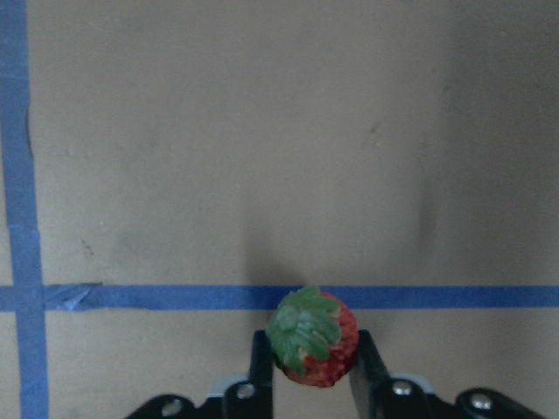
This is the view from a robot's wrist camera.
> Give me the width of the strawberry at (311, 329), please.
3.1 centimetres
